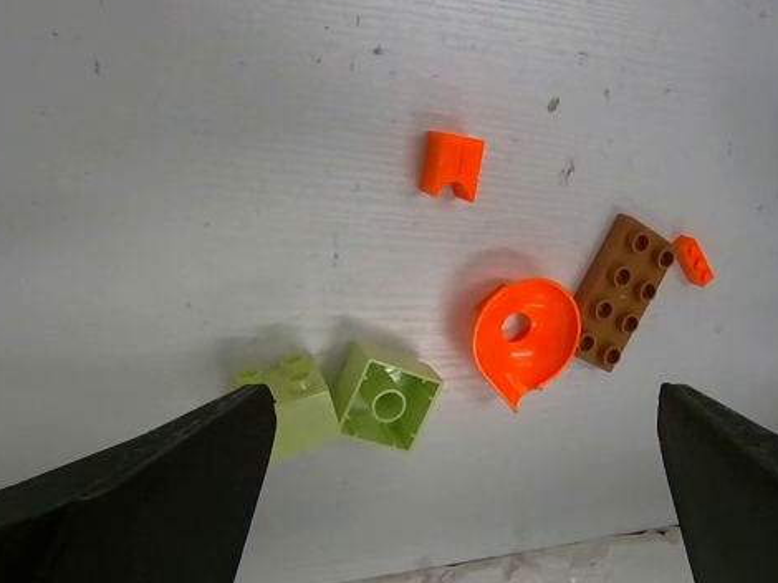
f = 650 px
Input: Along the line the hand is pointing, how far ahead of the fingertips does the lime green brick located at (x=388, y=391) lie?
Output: 49 mm.
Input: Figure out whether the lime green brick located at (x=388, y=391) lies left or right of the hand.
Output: Left.
